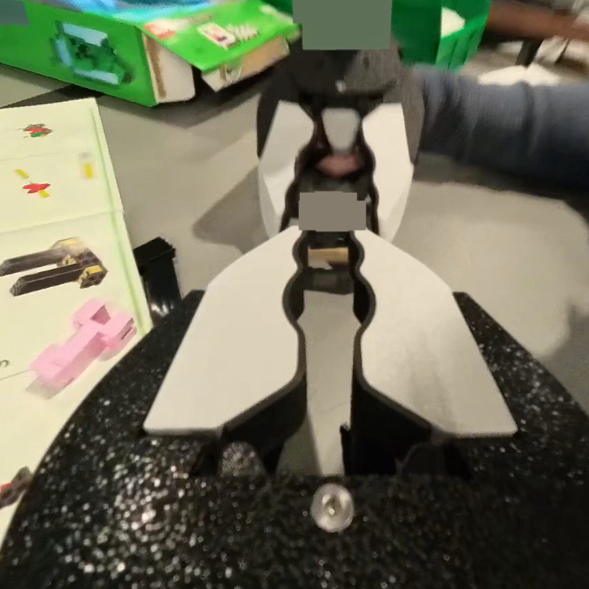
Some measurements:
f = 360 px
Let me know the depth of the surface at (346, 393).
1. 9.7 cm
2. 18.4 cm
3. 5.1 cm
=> 2
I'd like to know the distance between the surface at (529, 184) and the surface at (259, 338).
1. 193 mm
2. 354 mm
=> 2
